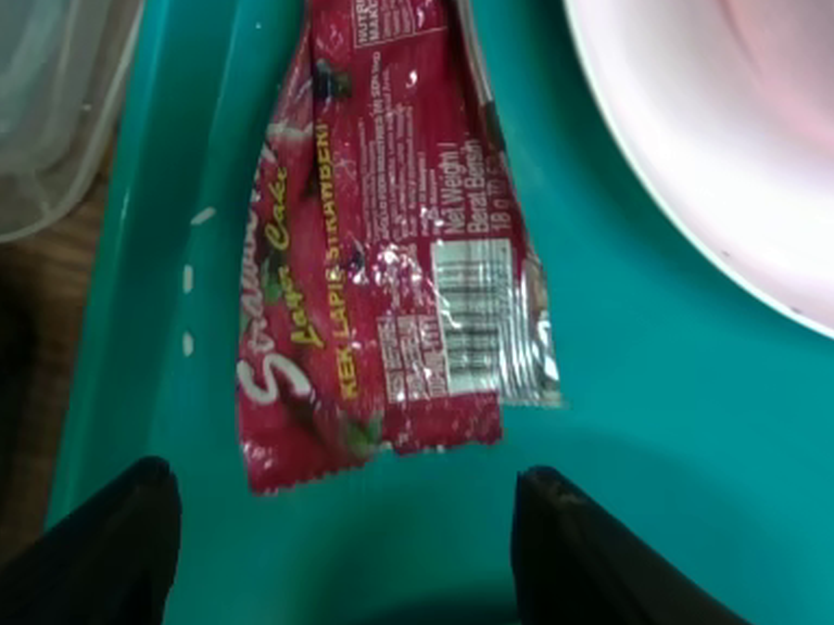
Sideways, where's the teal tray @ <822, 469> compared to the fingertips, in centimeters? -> Best guess: 11.3 cm to the right.
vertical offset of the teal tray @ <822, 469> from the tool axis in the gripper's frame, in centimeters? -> Go 4.9 cm down.
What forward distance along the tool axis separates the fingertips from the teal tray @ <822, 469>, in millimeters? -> 56 mm in the pointing direction.
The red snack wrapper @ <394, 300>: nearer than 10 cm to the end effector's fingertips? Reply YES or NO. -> YES.
